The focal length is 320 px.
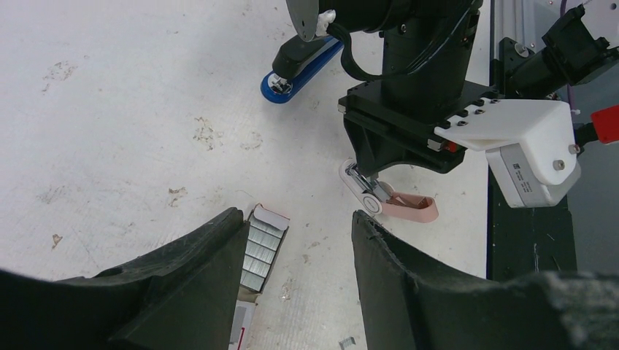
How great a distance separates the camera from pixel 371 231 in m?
0.11

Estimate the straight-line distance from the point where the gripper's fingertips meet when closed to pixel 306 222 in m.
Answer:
0.17

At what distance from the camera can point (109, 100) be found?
299 millimetres

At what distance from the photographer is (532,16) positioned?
59.8 centimetres

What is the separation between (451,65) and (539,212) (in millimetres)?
337

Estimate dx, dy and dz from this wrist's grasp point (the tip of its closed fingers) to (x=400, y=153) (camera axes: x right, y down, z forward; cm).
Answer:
(7.8, -3.7, 9.9)

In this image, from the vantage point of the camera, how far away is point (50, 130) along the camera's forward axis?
274 mm

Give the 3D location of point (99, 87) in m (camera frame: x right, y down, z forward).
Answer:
(-0.200, -0.088, 0.301)

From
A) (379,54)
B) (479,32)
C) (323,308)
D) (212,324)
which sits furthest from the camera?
(479,32)

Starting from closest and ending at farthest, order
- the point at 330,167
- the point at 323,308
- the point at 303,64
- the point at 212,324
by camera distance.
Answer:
1. the point at 212,324
2. the point at 323,308
3. the point at 303,64
4. the point at 330,167

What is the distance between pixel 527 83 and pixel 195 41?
1.537 feet

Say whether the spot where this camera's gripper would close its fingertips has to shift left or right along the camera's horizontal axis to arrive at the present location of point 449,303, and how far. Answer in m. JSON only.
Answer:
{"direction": "right", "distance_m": 0.025}

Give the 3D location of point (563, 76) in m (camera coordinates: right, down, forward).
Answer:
(0.352, -0.140, 0.429)

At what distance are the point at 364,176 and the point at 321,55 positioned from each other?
160 millimetres

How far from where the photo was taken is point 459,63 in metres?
0.20

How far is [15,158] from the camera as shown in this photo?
25.9cm

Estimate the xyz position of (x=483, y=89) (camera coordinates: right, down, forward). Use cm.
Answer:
(12.6, -6.4, 22.4)

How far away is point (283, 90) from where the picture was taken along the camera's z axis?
0.35m

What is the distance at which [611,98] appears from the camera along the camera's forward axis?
58.2 cm

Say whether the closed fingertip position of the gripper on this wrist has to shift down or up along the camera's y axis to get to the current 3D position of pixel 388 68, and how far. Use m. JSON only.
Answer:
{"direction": "up", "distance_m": 0.092}

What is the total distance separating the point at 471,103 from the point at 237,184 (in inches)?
8.37

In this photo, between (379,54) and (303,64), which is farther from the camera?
(379,54)

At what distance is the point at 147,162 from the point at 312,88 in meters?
0.20

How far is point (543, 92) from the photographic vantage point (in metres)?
0.46

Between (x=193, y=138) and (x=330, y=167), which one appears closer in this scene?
(x=193, y=138)

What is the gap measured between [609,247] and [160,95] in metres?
0.62
